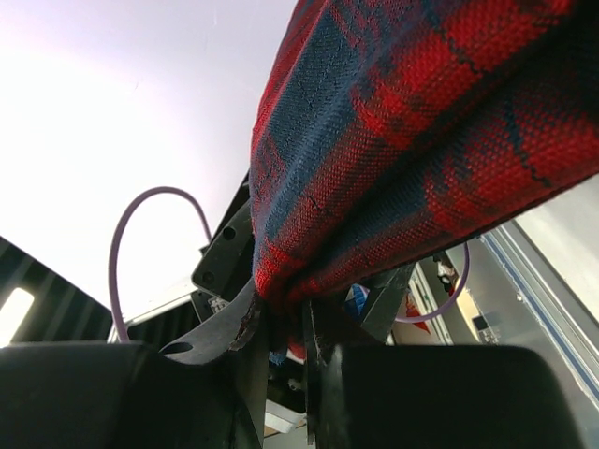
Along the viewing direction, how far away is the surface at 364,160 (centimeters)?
7.7 cm
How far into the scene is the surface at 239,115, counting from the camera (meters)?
0.691 m
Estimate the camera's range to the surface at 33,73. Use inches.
24.3 in
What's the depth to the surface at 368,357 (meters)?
0.033 m
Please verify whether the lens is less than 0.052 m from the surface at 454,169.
no
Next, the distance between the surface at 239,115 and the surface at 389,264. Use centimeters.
65.2 cm
